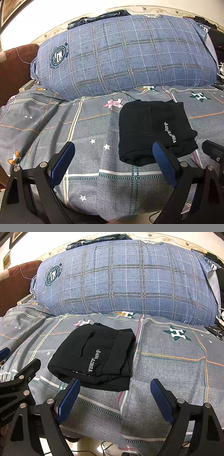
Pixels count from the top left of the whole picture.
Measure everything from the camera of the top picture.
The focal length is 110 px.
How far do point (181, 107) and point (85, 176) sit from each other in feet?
0.943

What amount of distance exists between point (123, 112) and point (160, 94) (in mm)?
217

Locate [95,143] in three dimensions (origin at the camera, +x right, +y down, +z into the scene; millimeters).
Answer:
(-43, 82, 268)

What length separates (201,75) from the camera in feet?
1.426

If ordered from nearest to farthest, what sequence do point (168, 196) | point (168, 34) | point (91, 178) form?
1. point (168, 196)
2. point (91, 178)
3. point (168, 34)

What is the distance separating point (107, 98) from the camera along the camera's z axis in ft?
1.529

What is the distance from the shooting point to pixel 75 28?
0.477 metres

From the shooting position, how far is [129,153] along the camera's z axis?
174mm

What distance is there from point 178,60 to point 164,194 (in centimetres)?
58.0

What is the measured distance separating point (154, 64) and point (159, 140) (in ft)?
1.405

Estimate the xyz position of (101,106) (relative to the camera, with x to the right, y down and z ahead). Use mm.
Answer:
(-40, -20, 416)

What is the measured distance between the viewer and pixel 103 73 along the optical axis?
1.699 ft

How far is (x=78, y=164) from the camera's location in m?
0.227

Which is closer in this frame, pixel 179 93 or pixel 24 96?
pixel 179 93

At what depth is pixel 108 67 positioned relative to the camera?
1.657 ft

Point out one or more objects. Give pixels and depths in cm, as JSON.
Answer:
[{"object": "grey patterned bedspread", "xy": [87, 130], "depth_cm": 31.6}, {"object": "large blue plaid pillow", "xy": [125, 56], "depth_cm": 48.0}]

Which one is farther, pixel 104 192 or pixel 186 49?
pixel 186 49

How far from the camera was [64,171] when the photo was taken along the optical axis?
0.248ft
